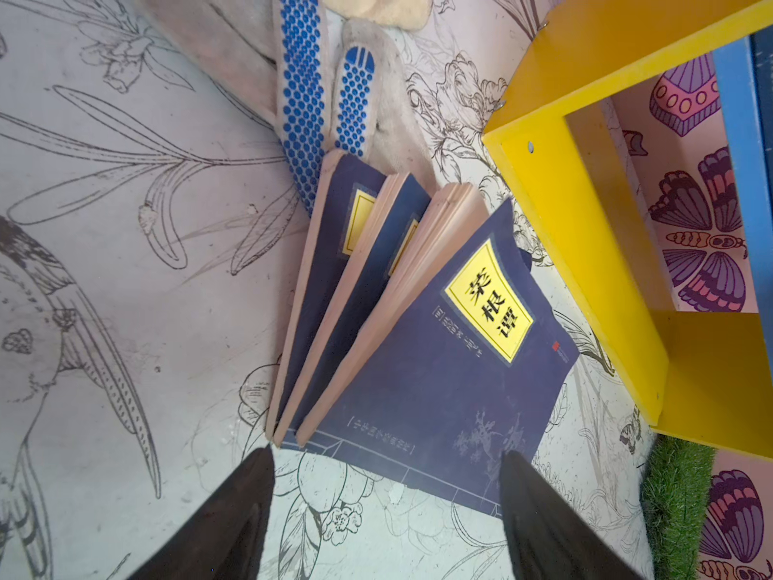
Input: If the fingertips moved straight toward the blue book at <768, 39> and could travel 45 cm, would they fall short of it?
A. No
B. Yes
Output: A. No
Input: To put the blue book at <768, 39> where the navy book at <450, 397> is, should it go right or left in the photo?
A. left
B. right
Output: A. left
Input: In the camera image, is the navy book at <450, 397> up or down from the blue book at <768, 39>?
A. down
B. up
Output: A. down
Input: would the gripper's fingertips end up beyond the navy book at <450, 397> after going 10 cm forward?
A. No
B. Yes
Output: B. Yes
